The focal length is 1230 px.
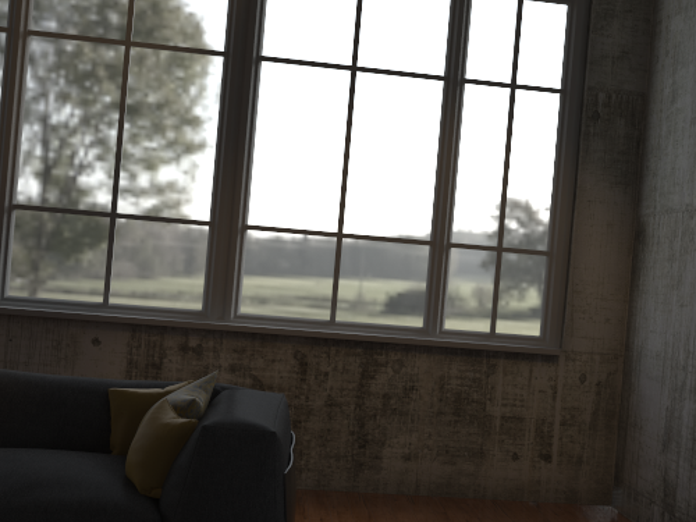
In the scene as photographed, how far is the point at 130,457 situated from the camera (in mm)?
4442

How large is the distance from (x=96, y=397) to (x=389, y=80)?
335 centimetres

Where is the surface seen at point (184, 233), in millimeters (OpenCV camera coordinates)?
(-982, -168, 7638)

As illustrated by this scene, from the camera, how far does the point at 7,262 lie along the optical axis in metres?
7.58

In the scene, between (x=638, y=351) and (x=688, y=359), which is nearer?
(x=688, y=359)

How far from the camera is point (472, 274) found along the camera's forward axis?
7737mm

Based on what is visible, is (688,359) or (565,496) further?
(565,496)

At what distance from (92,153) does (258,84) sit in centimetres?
107

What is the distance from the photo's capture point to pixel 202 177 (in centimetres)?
764

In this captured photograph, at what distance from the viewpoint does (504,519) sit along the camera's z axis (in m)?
7.05

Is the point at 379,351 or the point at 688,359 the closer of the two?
the point at 688,359

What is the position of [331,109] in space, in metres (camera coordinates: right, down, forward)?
(-0.09, -0.94, 7.69)

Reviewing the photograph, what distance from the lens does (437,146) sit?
772 cm

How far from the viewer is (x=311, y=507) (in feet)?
23.2

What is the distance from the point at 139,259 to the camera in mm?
7626

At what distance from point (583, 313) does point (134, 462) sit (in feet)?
13.1

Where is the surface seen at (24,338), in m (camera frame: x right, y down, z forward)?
(-1.89, 0.46, 7.52)

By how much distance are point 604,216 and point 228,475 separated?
420 cm

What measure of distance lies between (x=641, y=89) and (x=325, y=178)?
208 cm

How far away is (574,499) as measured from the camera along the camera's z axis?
770 cm

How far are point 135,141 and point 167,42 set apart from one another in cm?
63
